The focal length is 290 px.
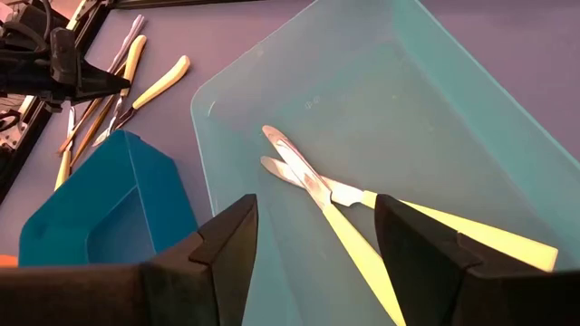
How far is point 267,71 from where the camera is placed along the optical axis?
0.273 meters

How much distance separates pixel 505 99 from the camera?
196 mm

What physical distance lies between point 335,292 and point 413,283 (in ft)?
0.482

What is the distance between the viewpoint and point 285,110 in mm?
296

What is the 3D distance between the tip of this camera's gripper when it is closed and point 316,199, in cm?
13.3

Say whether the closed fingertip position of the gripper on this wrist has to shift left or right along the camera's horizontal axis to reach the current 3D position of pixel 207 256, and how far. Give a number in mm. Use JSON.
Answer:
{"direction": "left", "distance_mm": 28}

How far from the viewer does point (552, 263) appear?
0.159 meters

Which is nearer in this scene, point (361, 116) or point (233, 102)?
point (361, 116)

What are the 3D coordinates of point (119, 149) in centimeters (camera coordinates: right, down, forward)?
(-18.6, -1.3, 32.2)

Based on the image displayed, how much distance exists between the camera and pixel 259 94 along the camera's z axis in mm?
293

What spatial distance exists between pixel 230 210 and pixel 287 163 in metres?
0.179

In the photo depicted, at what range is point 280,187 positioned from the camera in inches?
10.56

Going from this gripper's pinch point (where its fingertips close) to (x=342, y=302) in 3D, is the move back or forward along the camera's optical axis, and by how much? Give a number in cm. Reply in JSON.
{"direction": "forward", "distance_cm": 10.1}

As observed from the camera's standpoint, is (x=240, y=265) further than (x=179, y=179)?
No

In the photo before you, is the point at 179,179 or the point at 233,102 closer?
the point at 233,102

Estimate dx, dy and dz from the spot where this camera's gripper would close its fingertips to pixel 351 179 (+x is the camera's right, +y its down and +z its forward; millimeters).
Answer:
(40, -4, 129)

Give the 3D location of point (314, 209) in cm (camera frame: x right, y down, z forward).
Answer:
(2.1, 4.0, 24.5)

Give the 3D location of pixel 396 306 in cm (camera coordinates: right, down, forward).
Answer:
(6.8, 9.2, 18.6)

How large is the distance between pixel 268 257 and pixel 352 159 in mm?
108

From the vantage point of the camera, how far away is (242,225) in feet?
0.257

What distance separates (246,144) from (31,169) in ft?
1.652

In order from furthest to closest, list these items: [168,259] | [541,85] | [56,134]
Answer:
[56,134] → [541,85] → [168,259]

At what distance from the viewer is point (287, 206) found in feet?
0.847

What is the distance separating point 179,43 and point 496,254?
462 mm

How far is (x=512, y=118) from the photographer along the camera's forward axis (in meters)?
0.195

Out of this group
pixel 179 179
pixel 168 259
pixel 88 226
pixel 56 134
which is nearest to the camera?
pixel 168 259

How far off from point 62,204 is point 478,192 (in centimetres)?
41.4
